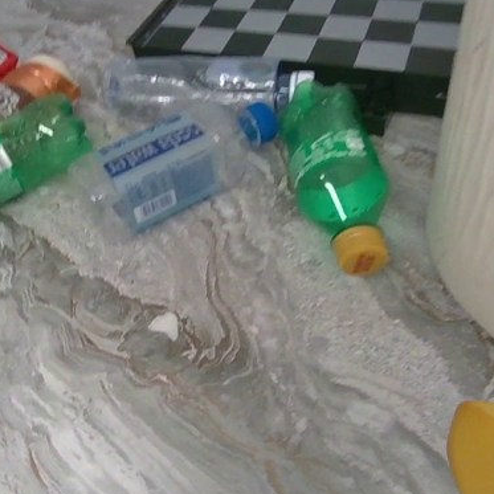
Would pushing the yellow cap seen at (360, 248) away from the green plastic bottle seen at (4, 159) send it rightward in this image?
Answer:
yes
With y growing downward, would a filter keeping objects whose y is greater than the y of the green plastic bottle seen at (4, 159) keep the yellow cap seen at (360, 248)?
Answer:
yes
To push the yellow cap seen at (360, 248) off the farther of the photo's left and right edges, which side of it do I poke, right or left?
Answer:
right
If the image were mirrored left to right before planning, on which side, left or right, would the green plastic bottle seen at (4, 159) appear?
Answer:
right
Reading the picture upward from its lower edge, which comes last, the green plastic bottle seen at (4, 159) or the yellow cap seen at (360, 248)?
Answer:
the green plastic bottle
